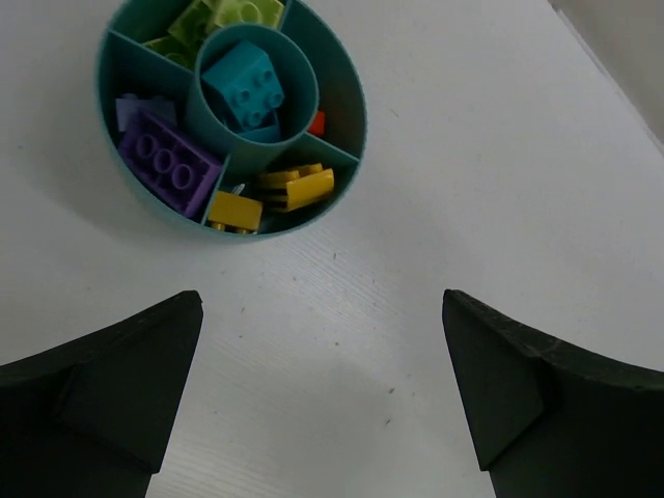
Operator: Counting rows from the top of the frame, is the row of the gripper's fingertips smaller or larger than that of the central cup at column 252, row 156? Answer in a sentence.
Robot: The row number is larger for the gripper's fingertips.
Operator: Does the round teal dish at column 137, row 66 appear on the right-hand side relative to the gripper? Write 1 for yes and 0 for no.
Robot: 0
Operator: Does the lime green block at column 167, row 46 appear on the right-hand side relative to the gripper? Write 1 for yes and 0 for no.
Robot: 0
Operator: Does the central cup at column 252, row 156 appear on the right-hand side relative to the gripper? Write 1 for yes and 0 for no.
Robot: 0
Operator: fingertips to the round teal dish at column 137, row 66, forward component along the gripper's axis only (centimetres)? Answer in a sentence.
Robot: Depth-wise, along the approach, the round teal dish at column 137, row 66 lies in front of the fingers by 13.2 centimetres.
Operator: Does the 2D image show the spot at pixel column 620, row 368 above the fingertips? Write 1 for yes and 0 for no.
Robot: 0.
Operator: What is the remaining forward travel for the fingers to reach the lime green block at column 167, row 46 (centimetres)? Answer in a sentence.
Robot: To be level with the lime green block at column 167, row 46, the gripper must still advance 17.2 centimetres.
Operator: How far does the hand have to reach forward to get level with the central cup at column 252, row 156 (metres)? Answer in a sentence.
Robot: The approach depth from the fingertips to the central cup at column 252, row 156 is about 0.097 metres.
